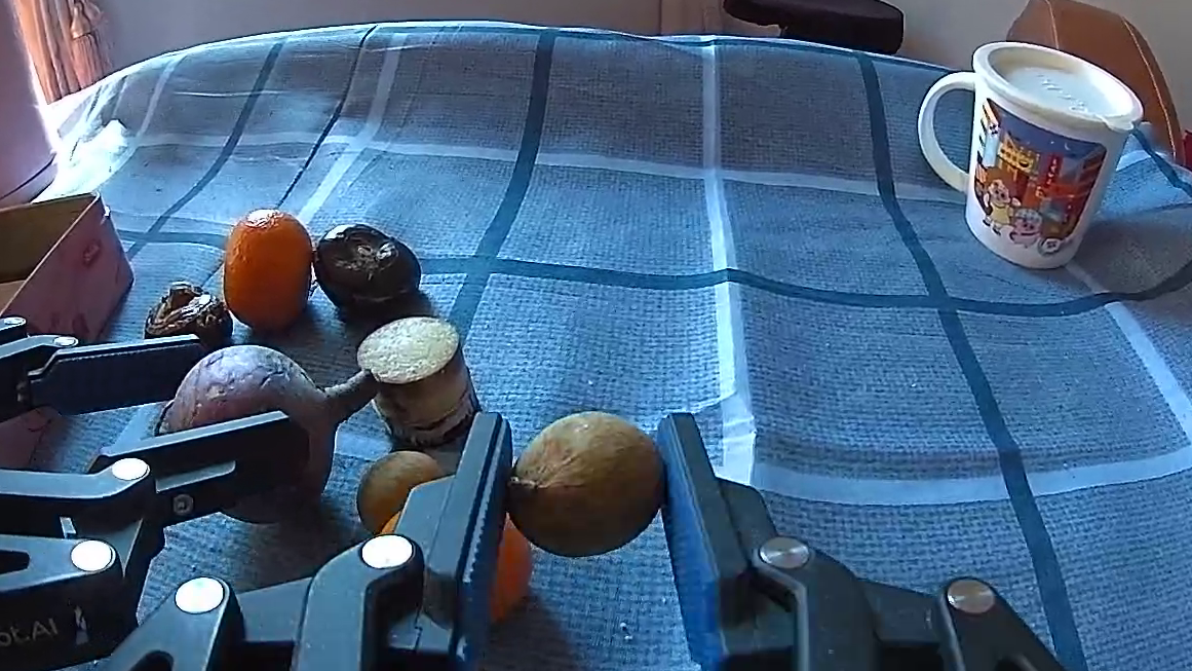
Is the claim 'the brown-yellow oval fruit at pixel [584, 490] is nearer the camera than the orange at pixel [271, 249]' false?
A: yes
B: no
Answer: B
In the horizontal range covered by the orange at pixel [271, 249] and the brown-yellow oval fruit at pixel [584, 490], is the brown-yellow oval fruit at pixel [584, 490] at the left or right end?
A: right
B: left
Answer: A
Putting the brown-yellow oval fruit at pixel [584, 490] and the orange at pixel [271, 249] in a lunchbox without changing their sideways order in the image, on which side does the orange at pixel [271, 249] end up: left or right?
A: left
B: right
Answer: A
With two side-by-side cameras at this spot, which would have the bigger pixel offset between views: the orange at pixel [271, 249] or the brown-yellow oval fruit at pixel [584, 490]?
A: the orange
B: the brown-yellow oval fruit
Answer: B
